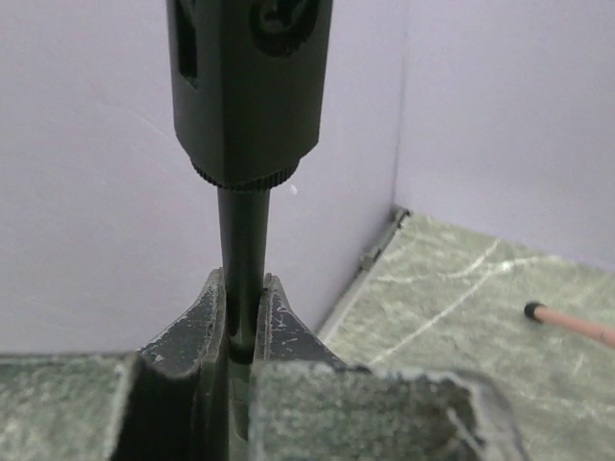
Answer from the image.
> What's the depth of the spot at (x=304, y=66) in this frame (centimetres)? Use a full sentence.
Looking through the camera, the spot at (x=304, y=66) is about 6.8 cm away.
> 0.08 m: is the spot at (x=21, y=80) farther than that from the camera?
yes
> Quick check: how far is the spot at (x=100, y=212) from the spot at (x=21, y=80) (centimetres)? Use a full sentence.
Between the spot at (x=100, y=212) and the spot at (x=21, y=80), the distance is 7.1 cm.
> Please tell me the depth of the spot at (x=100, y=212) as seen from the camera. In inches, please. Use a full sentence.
The spot at (x=100, y=212) has a depth from the camera of 7.9 in.
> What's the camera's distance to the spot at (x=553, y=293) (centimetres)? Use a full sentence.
The distance from the camera to the spot at (x=553, y=293) is 49.8 cm.
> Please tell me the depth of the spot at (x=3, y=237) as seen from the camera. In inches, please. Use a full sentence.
The spot at (x=3, y=237) appears at a camera distance of 6.4 in.
